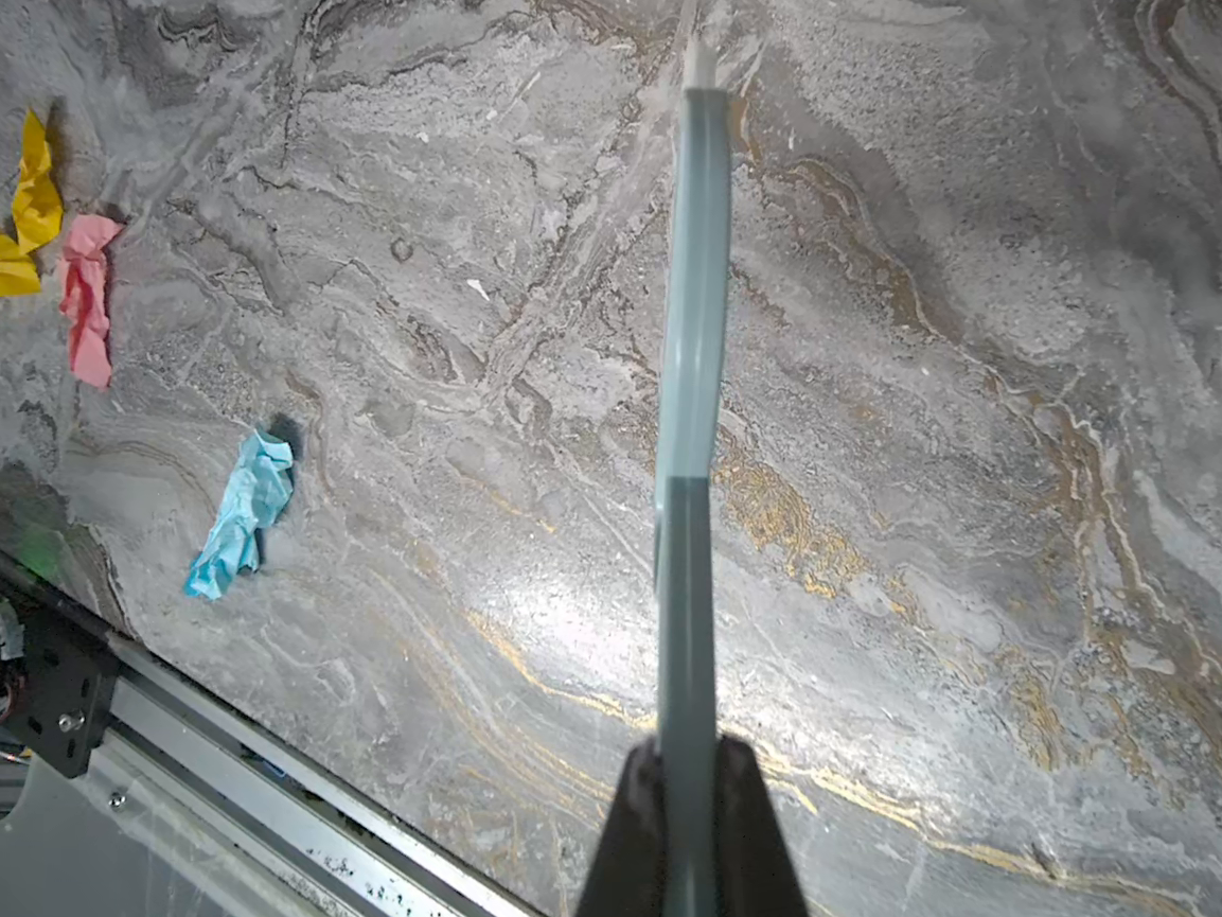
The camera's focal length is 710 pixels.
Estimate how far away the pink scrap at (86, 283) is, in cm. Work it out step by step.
Physical size ≈ 9.4 cm
Endpoints: (80, 378), (92, 214)
Apparent size = √((92 − 80)² + (378 − 214)²) = 164 px
Distance = focal length × physical size ÷ apparent size = 710 × 9.4 ÷ 164 = 40.7 cm
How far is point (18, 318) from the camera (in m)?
0.470
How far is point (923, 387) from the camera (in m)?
0.269
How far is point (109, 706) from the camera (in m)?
0.418
